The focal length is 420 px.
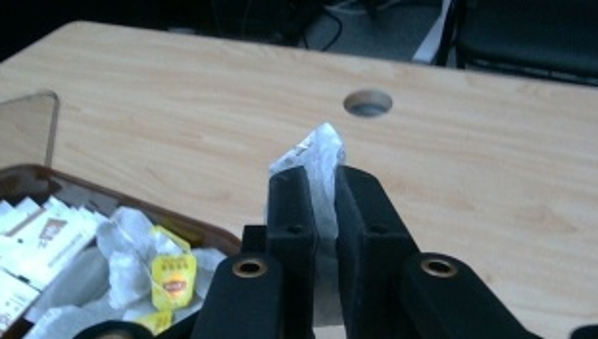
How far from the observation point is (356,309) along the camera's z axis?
79mm

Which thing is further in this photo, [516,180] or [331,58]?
[331,58]

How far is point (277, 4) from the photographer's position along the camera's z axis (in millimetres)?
1616

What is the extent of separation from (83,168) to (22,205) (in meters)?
0.085

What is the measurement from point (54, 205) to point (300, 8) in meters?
1.678

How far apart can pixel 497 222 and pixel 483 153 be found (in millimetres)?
77

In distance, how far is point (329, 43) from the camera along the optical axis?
180.9 centimetres

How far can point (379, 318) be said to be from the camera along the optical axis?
7.9 centimetres

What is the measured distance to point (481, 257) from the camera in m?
0.293

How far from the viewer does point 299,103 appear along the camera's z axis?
451 mm

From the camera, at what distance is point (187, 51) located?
0.573 m

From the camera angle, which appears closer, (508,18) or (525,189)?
(525,189)

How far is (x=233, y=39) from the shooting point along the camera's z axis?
165.7 cm

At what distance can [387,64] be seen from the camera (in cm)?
48.7

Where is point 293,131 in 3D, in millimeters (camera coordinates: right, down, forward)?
(-6, -37, 415)

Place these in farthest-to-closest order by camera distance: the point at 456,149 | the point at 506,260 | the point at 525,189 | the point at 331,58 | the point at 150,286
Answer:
the point at 331,58 > the point at 456,149 > the point at 525,189 > the point at 506,260 > the point at 150,286

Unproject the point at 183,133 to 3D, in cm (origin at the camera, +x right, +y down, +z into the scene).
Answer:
(-12.0, -3.7, 43.2)

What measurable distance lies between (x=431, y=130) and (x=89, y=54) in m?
0.491

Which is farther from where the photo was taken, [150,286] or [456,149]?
[456,149]

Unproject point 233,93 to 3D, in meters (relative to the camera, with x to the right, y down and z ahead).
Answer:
(-0.075, -0.087, 0.480)

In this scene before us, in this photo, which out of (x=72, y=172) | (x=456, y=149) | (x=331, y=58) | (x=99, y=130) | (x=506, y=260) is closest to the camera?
(x=506, y=260)

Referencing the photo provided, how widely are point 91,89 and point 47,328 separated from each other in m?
0.372

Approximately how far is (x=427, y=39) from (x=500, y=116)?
1.424 meters
